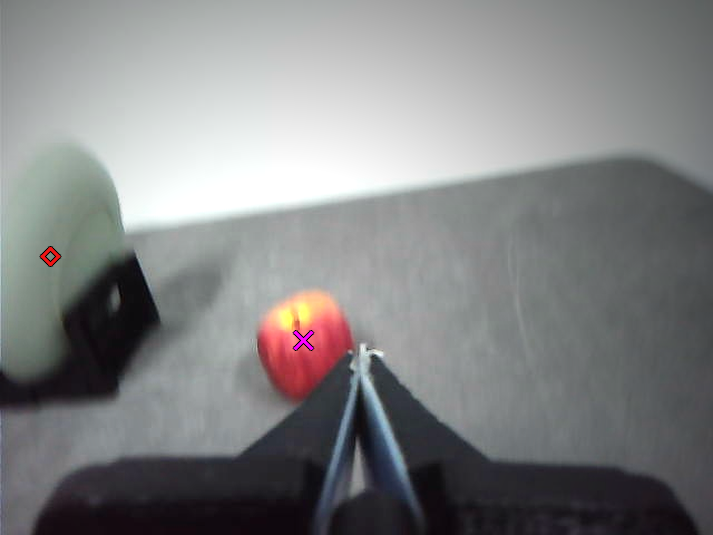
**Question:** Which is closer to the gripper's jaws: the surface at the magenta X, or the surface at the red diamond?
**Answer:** surface at the magenta X

